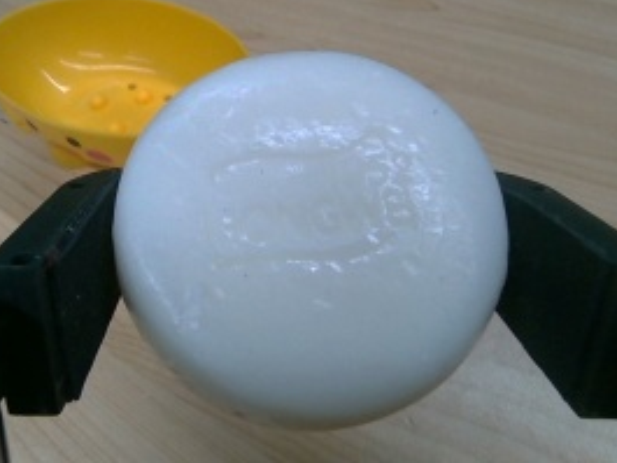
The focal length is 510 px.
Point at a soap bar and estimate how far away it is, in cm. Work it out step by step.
Position in the image: (310, 233)
Edges: (115, 239), (506, 239)
Apparent span = 506 - 115 = 391 px
True span ≈ 6.2 cm
Depth = focal length * true span / apparent span = 510 * 6.2 / 391 = 8.1 cm
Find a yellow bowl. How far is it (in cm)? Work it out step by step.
Position in the image: (89, 57)
Edges: (20, 127), (161, 2)
Apparent span = sqrt((161 - 20)^2 + (127 - 2)^2) = 188 px
True span ≈ 7.9 cm
Depth = focal length * true span / apparent span = 510 * 7.9 / 188 = 21.4 cm
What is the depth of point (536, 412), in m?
0.160
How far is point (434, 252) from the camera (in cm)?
7.5
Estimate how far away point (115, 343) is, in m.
0.187
